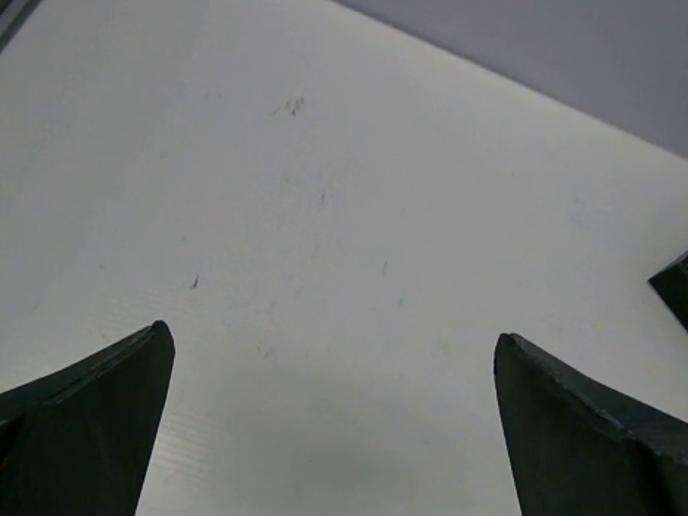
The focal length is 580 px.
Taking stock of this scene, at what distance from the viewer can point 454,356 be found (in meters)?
0.498

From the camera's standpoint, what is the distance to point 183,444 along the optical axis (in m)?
0.401

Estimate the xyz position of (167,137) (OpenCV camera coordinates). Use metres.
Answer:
(-0.155, -0.105, 0.513)

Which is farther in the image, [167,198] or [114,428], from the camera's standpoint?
[167,198]

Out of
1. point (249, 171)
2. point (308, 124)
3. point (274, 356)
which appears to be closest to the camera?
point (274, 356)

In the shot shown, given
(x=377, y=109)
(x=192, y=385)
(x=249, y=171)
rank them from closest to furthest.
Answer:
(x=192, y=385)
(x=249, y=171)
(x=377, y=109)

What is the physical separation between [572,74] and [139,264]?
1.738 feet

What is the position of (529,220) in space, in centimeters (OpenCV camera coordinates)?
(19.4, -3.9, 60.0)

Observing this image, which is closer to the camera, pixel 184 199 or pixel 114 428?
pixel 114 428

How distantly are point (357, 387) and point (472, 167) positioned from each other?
279mm

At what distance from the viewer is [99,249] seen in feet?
1.468

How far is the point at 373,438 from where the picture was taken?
1.455ft

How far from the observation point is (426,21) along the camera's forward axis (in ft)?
2.163

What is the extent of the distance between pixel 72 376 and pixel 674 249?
69.1 cm

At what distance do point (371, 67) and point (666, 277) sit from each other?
384 mm

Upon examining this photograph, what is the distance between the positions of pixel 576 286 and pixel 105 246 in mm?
442

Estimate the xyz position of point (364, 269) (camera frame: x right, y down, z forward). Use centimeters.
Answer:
(1.8, 1.0, 51.2)

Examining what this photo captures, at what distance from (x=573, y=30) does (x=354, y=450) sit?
0.504 m

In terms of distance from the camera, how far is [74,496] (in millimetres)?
99

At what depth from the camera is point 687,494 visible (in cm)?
6.2

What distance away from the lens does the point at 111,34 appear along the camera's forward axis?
0.545 meters

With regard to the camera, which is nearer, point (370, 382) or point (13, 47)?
point (370, 382)

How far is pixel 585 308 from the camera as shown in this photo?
568 millimetres
